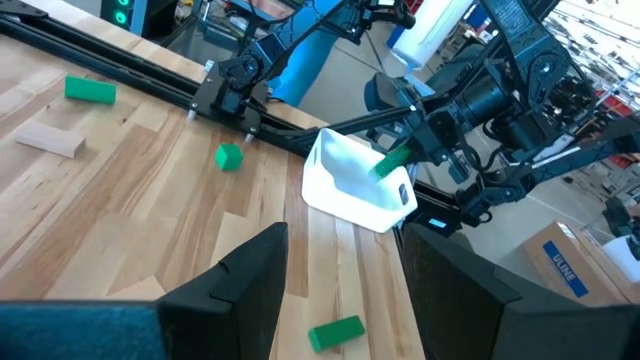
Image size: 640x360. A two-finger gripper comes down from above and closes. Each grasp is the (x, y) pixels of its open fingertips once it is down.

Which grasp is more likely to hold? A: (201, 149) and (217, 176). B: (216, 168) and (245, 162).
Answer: B

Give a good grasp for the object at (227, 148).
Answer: [[208, 152], [245, 168]]

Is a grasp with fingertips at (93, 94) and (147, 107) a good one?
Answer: No

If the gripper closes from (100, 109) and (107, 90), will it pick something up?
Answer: Yes

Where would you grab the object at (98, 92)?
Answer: [[53, 87], [124, 104]]

